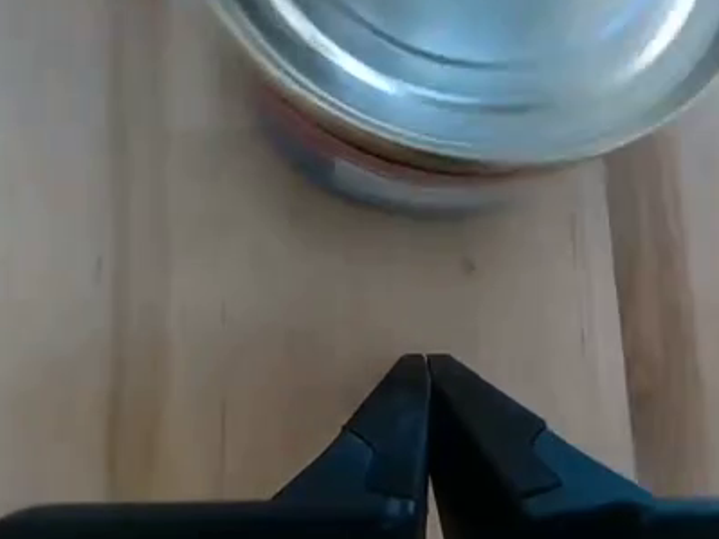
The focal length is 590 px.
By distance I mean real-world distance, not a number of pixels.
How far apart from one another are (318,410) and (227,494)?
2.2 centimetres

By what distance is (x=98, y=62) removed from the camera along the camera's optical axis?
0.387 ft

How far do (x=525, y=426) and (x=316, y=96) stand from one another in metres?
0.060

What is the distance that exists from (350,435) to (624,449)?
0.068 metres

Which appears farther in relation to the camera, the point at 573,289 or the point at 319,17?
the point at 573,289

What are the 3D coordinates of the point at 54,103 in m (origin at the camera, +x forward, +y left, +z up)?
(0.116, 0.060, 0.032)

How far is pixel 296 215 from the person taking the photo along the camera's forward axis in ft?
0.389

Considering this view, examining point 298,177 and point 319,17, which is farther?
point 298,177

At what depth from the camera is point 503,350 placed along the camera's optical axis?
4.60 inches

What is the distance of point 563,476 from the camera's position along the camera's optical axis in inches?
2.41

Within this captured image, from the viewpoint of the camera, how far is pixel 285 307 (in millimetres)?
115

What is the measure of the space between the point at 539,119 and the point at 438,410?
0.169 feet

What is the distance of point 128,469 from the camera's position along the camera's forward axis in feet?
0.346

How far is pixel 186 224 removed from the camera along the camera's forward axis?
115mm

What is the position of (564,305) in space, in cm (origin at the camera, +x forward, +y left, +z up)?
(11.8, -4.2, -0.7)

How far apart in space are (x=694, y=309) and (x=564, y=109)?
5.5 cm

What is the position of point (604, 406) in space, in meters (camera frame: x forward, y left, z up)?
(0.114, -0.049, -0.027)

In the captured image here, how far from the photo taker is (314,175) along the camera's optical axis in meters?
0.120

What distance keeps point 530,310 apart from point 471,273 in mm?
14

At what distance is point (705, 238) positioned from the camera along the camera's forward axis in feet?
0.405

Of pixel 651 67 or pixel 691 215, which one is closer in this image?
pixel 651 67
